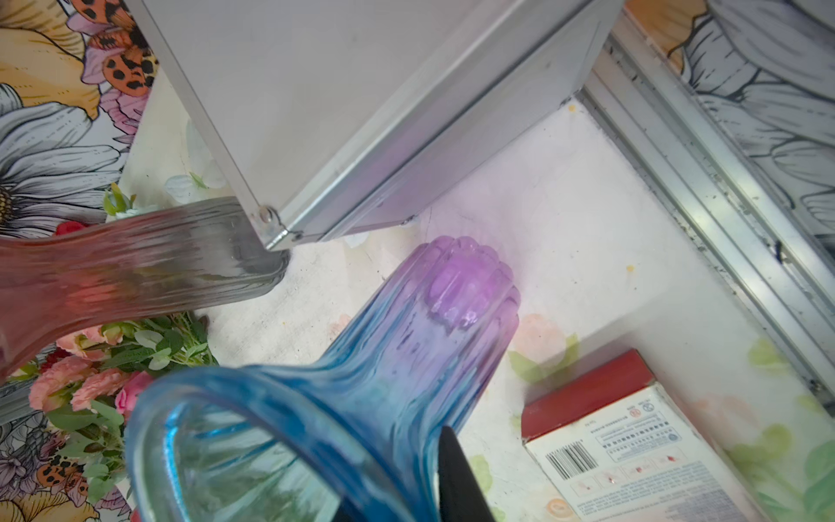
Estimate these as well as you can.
> how far r the fingers from the vase @ <184, 258>
(in millimetres) Format: JSON
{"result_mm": 244}
